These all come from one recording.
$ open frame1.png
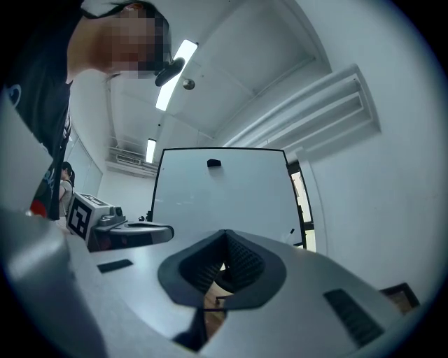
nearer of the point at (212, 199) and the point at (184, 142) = point at (212, 199)
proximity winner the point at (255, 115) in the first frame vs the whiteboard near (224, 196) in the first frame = whiteboard near (224, 196) in the first frame
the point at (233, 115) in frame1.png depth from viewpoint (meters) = 2.24
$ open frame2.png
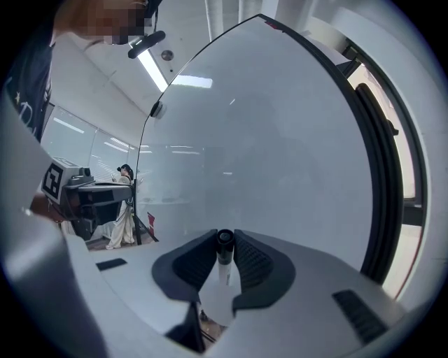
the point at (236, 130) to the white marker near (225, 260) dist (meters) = 0.18
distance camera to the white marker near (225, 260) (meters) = 0.10
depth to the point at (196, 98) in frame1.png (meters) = 1.83
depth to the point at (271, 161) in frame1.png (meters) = 0.95
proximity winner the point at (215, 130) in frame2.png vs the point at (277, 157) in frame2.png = point at (277, 157) in frame2.png
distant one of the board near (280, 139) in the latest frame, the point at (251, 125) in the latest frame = point at (251, 125) in the latest frame
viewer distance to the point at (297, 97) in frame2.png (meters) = 0.10
